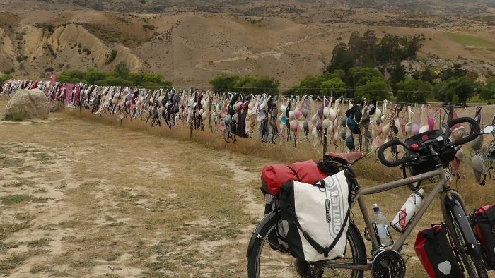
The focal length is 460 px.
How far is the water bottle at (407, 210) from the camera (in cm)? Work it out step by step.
Edges: (423, 189), (395, 229)
Physical size ≈ 39.6 cm
Size in the image = √((423 − 395)² + (229 − 189)²) = 49 px
Depth = focal length × physical size / size in the image = 460 × 39.6 / 49 = 371.8 cm
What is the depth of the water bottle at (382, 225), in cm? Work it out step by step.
Edges: (374, 203), (387, 247)
Physical size ≈ 35.2 cm
Size in the image = √((387 − 374)² + (247 − 203)²) = 46 px
Depth = focal length × physical size / size in the image = 460 × 35.2 / 46 = 352.0 cm
